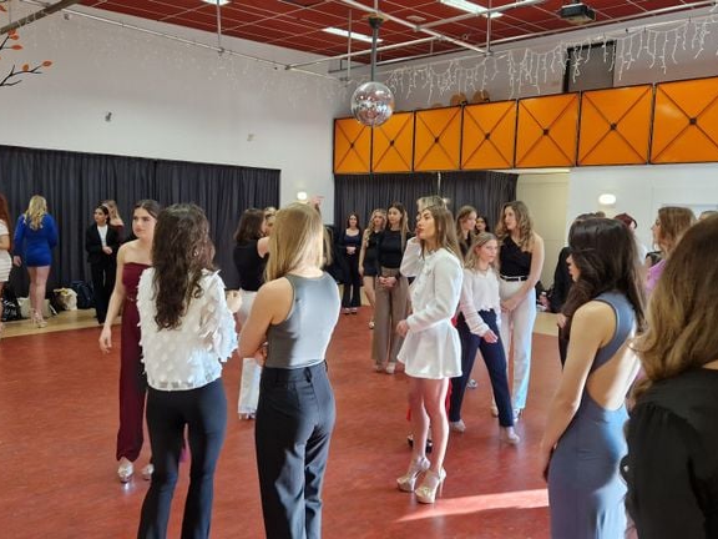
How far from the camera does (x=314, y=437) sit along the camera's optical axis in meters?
2.29

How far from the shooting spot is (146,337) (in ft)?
7.76

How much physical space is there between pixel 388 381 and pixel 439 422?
7.88 feet

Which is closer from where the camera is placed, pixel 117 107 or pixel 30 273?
pixel 30 273

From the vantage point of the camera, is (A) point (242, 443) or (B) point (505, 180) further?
(B) point (505, 180)

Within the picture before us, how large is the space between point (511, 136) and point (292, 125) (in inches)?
165

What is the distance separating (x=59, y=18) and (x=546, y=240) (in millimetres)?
8858

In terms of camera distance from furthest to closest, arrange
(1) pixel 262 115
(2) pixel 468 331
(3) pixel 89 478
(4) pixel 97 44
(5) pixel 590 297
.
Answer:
(1) pixel 262 115
(4) pixel 97 44
(2) pixel 468 331
(3) pixel 89 478
(5) pixel 590 297

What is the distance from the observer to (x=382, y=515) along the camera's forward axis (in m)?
3.09

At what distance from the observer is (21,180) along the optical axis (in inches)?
337

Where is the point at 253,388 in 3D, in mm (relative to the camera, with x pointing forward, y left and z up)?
(4365, 745, -841)

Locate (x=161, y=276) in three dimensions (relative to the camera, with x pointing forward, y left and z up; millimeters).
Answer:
(2323, 745, -26)

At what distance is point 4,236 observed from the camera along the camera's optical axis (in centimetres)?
667

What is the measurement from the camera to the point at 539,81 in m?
10.3

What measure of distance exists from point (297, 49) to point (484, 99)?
3.68 meters

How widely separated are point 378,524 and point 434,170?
343 inches

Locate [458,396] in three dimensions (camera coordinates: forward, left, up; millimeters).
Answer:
(4304, -684, -875)

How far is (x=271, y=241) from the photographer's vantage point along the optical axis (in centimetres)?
228

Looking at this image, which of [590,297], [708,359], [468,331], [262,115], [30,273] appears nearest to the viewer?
[708,359]

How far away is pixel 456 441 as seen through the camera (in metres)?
4.16

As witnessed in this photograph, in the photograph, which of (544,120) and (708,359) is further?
(544,120)

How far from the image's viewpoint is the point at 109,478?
3414 mm

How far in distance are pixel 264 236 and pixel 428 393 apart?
5.31 feet
